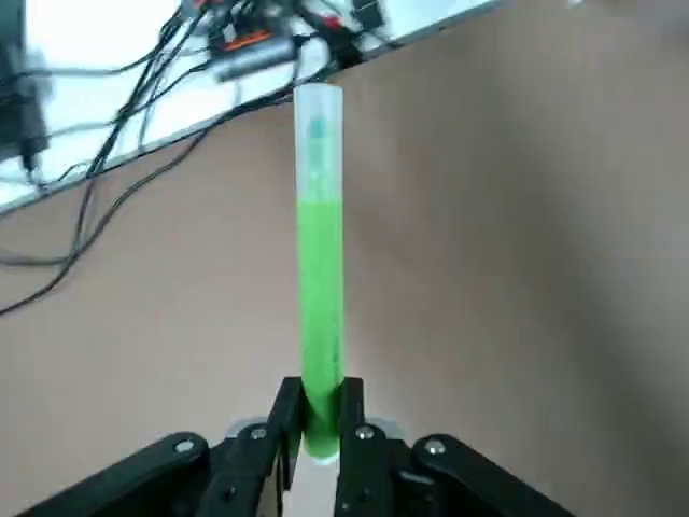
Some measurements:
Input: Width across the green pen near <320, 260>, please. Reply in plain English.
Output: The green pen near <320, 260>: about 0.6 in.
Input: Sanity check: how long is the green pen near <320, 260> really? Reply in plain English.
Output: Roughly 4.9 in.
Input: In this picture, how far from the camera is the green pen near <320, 260>? Reply in plain English.
Output: Its depth is about 5.2 in.
